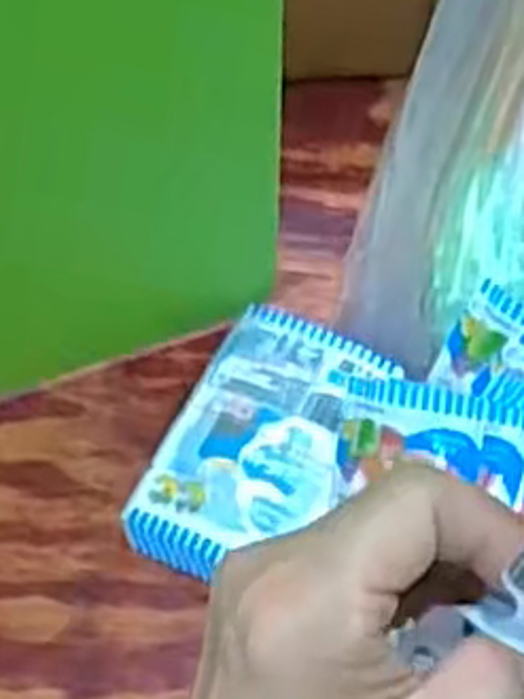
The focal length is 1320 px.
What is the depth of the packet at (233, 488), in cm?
51.6
